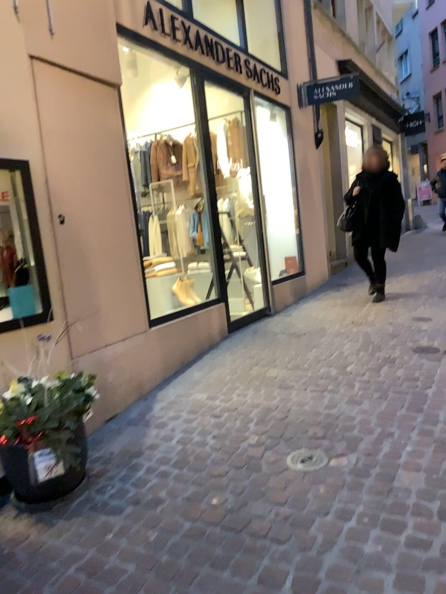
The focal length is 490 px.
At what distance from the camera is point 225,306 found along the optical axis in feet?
15.4

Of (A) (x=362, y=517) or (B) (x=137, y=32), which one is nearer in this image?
(A) (x=362, y=517)

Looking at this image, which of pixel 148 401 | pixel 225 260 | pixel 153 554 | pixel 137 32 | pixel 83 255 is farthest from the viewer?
pixel 225 260

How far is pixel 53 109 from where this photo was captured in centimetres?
287

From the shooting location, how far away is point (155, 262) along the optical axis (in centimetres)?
453

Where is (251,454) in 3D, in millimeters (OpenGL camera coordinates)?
(150, -853, -2545)

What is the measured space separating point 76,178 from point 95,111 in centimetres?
51

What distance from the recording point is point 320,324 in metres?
4.78

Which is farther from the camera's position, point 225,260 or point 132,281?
point 225,260

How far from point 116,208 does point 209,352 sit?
1524mm

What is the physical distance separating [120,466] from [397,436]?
1448 mm

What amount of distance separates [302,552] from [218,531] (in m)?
0.36

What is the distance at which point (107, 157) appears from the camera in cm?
331

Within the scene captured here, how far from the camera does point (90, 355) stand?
3.10 m

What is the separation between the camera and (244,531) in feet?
6.44

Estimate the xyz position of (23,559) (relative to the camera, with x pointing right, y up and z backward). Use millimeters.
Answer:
(-796, -1078, -1966)

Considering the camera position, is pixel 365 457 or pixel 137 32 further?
pixel 137 32

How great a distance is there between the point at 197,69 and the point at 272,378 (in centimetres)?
288

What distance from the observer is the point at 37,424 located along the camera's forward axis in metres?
2.27

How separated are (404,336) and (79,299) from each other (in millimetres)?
2660

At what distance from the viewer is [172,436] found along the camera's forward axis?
9.35 feet

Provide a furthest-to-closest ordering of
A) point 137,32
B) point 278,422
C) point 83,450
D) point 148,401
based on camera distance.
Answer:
1. point 137,32
2. point 148,401
3. point 278,422
4. point 83,450

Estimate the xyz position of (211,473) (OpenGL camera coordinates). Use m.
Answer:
(-0.05, -0.90, -2.42)
